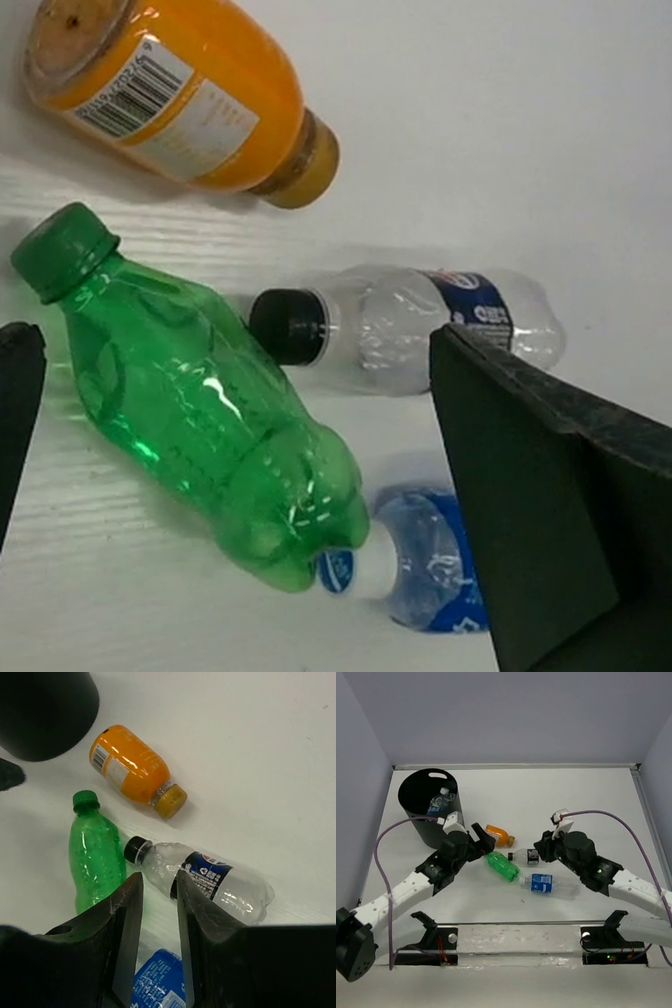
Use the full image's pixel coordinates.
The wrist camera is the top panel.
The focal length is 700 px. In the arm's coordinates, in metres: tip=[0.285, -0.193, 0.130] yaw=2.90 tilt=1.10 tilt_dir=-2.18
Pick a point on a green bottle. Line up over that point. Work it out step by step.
Green bottle: at (197, 423)
Spot straight below the gripper: (86, 337)
Gap right in the image ~ 0.034 m
Gap up in the image ~ -0.028 m
Image right, in the arm's axes = (cos(yaw), sin(yaw)) = (cos(2.90), sin(2.90)) = (-0.971, 0.239)
Image up, in the arm's axes = (-sin(yaw), cos(yaw)) = (-0.239, -0.971)
Move = gap right * image right + gap up * image up = 0.034 * (-0.971, 0.239) + (-0.028) * (-0.239, -0.971) = (-0.026, 0.035) m
Goal = tip + move = (0.285, -0.193) + (-0.026, 0.035) = (0.259, -0.158) m
Length of the move = sqrt((-0.026)**2 + 0.035**2) = 0.044 m
Lined up already (within 0.02 m)? 0.044 >= 0.02, so no
